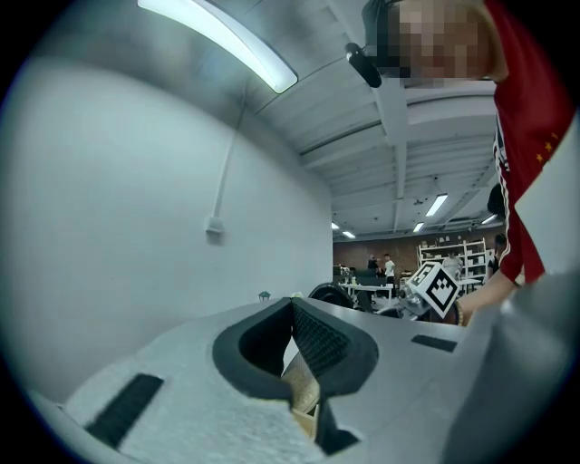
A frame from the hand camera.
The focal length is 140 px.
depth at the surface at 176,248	62.7 centimetres
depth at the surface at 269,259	118.6 centimetres
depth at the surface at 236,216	97.4 centimetres
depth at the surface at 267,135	133.4 centimetres
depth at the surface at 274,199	131.9 centimetres
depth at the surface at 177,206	64.9 centimetres
